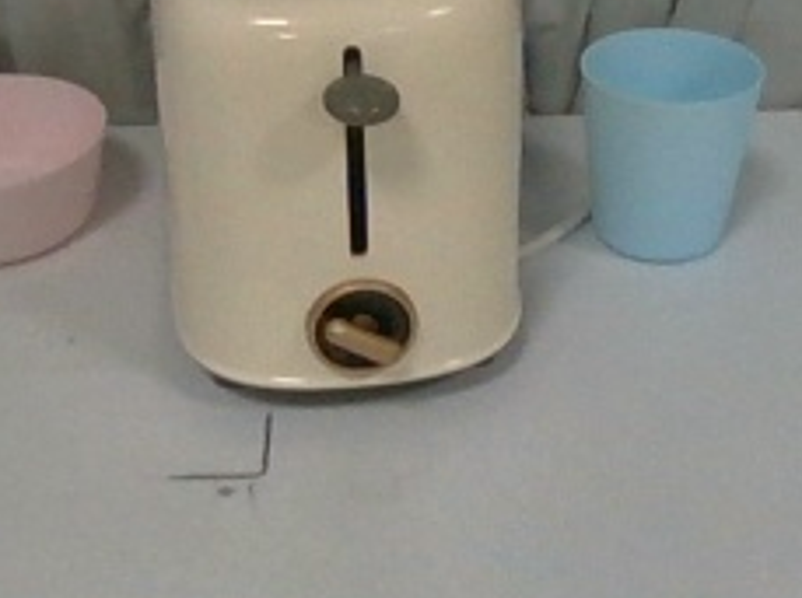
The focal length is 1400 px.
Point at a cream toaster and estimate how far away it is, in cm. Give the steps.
Location: (337, 85)
Edge pixels: (162, 121), (518, 98)
Span in the image = sqrt((518 - 162)**2 + (121 - 98)**2) = 357 px
Real span ~ 12.2 cm
Distance = focal length * real span / span in the image = 1400 * 12.2 / 357 = 47.8 cm
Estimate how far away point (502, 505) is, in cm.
47.1
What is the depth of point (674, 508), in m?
0.47
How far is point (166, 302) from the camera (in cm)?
58.7
